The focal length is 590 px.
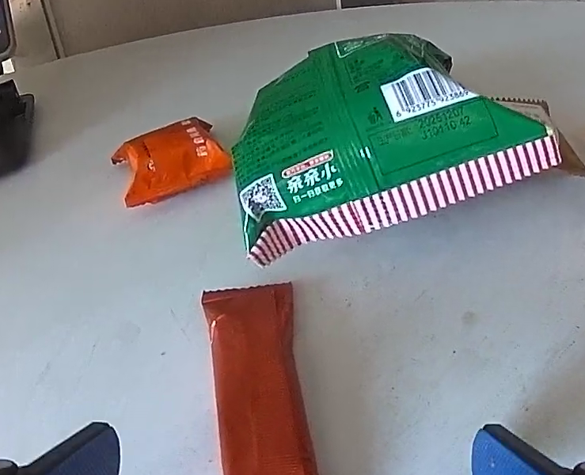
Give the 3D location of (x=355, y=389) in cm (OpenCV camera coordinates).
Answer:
(2.0, 4.7, 18.1)

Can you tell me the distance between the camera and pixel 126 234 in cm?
25.8

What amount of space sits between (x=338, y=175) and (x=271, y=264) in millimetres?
51

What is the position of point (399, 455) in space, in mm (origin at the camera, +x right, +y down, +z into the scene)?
(31, 62, 160)

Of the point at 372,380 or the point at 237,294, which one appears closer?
the point at 372,380

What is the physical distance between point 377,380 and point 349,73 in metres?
0.12

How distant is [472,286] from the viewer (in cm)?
21.0

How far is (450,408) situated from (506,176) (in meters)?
0.08

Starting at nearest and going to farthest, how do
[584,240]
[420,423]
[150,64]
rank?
1. [420,423]
2. [584,240]
3. [150,64]

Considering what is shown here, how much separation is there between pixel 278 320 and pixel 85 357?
73 mm

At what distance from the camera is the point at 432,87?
0.20 m

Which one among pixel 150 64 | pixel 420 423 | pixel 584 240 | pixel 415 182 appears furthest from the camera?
pixel 150 64

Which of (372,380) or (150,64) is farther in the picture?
(150,64)

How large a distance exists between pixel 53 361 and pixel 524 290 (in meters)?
0.18

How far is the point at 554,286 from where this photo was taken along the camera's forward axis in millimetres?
205

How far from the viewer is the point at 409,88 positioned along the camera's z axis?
0.20 metres

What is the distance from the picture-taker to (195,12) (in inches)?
21.40

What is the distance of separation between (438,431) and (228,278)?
101 millimetres

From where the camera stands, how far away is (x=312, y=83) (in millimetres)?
230

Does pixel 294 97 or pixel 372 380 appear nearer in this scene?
pixel 372 380

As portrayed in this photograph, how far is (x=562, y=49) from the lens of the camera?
0.38 meters

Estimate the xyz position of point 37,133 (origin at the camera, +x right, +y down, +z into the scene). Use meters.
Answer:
(-0.166, -0.071, 0.359)

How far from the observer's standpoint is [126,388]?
19.1cm
